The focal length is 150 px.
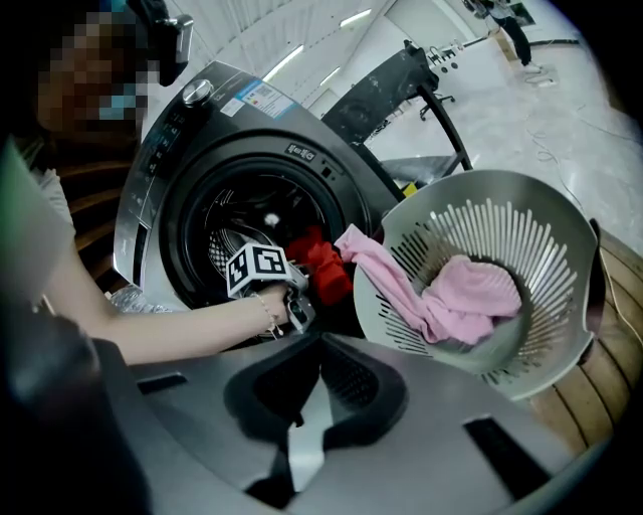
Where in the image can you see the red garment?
[323,267]

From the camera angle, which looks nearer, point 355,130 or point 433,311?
point 433,311

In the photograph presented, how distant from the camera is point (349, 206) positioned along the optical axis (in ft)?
1.102

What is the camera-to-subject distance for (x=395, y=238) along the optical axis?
0.324 m

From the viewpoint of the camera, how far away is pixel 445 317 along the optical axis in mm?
293

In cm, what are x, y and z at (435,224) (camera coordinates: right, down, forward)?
(25.3, -8.0, 29.5)

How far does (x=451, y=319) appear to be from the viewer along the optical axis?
0.285 meters

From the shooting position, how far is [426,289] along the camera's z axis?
363 mm

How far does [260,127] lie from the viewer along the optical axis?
21.6 centimetres

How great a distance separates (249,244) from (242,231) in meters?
0.556

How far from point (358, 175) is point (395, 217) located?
0.126 metres

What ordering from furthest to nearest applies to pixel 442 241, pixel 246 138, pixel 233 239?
pixel 233 239
pixel 442 241
pixel 246 138

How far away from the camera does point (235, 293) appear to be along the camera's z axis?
0.668 ft

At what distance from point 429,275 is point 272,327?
0.415m

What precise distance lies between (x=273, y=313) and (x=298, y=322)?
45mm

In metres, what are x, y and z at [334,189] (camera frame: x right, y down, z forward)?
(0.022, -0.153, 0.313)

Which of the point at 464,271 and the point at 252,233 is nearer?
the point at 464,271

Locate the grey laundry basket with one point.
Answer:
(532, 301)

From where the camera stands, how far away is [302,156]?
270 millimetres
